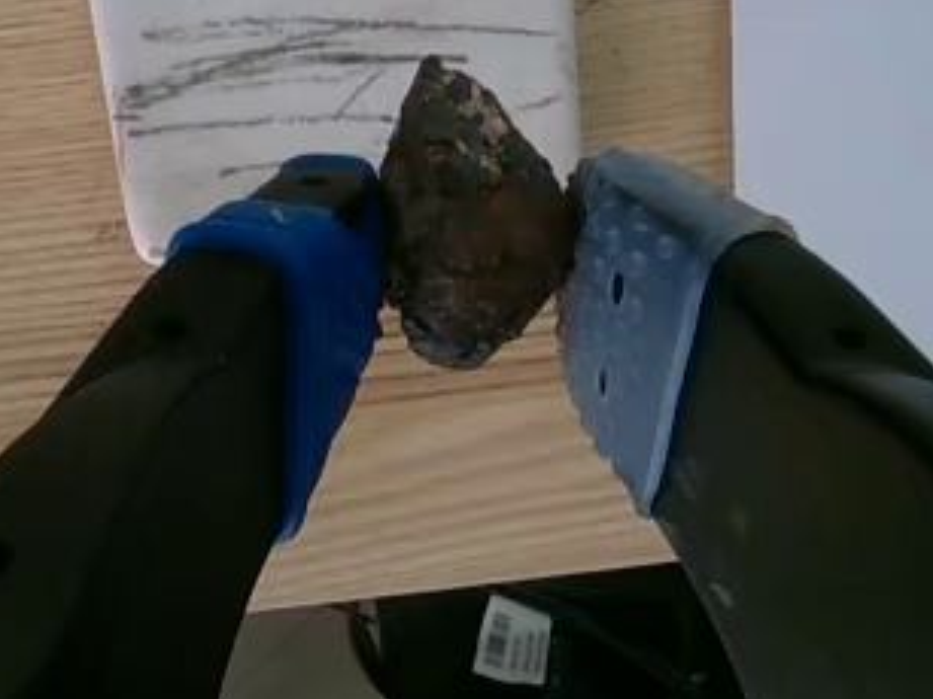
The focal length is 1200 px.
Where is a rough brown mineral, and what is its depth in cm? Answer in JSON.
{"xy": [472, 205], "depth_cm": 12.6}
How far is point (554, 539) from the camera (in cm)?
19.0
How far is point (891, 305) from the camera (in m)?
0.178
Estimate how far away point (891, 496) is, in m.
0.089
